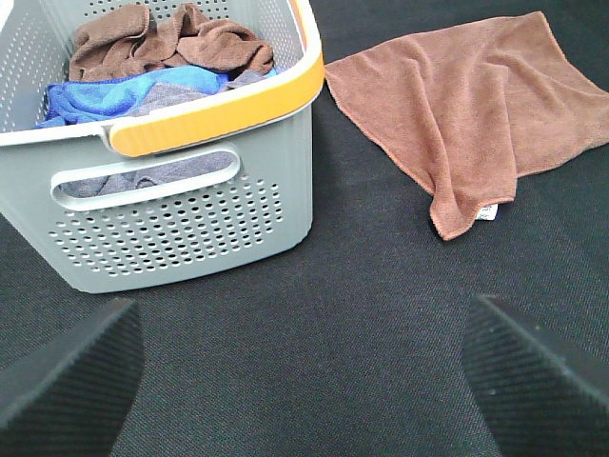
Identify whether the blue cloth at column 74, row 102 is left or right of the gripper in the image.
left
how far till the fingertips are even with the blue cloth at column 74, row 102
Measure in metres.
0.380
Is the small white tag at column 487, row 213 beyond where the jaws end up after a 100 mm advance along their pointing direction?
Yes
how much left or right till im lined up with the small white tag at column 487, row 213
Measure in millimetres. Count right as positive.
+177
